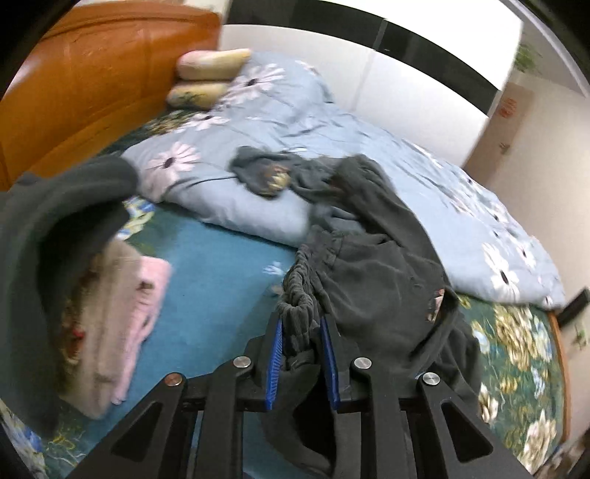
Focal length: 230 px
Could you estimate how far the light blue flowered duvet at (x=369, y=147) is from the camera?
I'd estimate 80.1cm.
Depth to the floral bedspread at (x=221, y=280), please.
I'd estimate 35.1cm.
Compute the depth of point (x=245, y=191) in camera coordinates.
Maybe 43.2cm.
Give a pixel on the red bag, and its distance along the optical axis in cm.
I'd need a view that shows the red bag, and this one doesn't.
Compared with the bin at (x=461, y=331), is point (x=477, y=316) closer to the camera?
I can't spot any bin.
